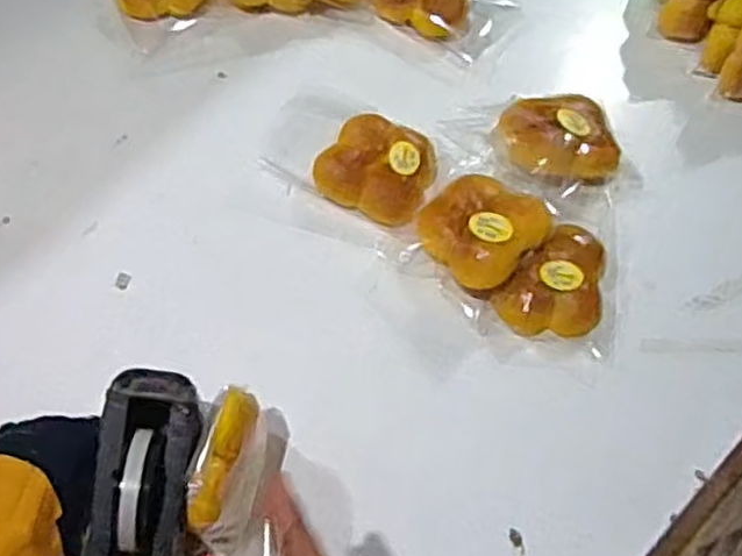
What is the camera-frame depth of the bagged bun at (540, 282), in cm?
74.8
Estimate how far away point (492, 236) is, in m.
0.733
